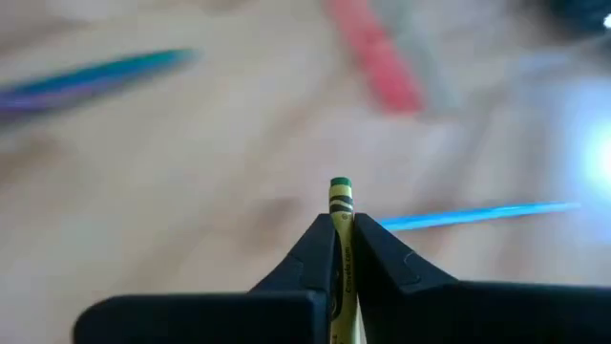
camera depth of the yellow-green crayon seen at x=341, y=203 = 106 mm
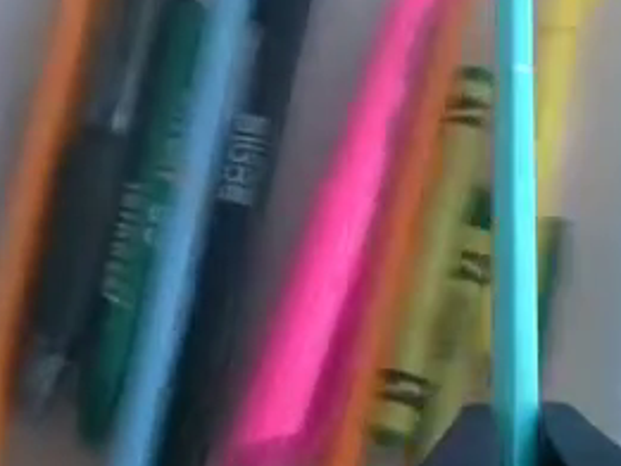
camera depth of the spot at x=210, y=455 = 157 mm
